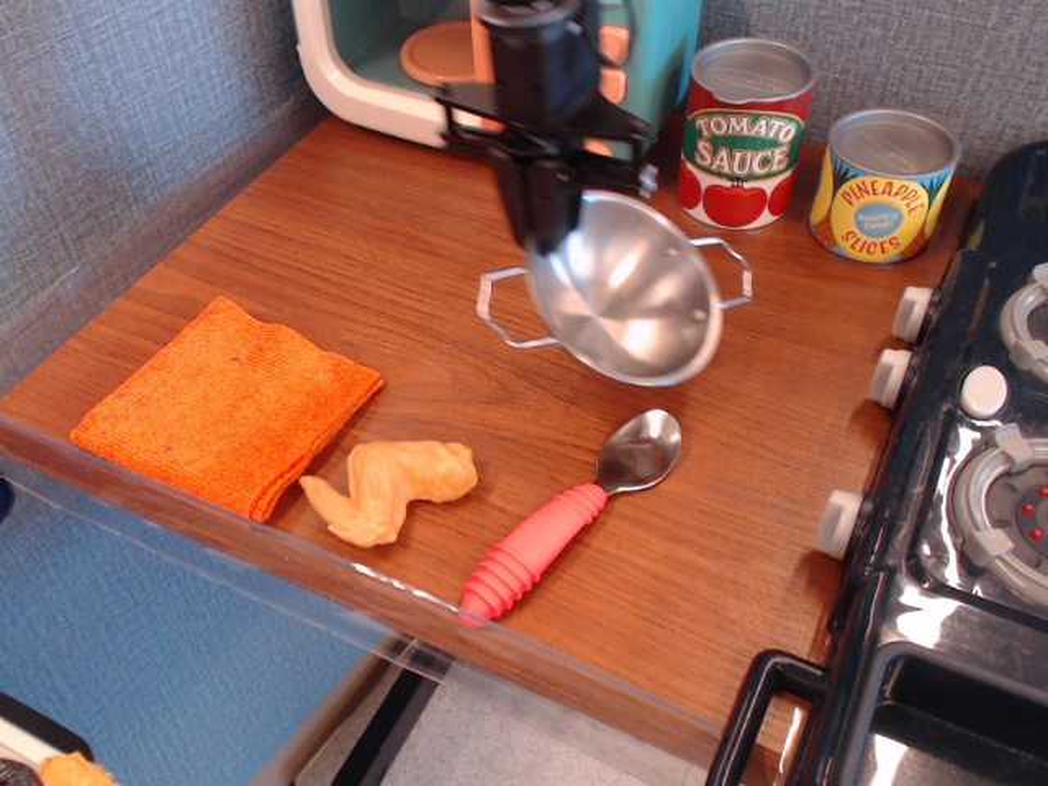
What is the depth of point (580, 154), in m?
0.415
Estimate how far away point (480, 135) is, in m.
0.437
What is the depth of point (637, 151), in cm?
39.6
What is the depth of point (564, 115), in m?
0.404
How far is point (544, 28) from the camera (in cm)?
37.0
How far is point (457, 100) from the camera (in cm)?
42.4
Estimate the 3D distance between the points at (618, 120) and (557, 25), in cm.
4.3
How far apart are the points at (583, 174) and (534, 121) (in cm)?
3.0
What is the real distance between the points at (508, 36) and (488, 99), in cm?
4.2
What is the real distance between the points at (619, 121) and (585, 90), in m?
0.029
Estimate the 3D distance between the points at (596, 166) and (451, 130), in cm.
7.5
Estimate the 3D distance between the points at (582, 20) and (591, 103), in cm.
3.2
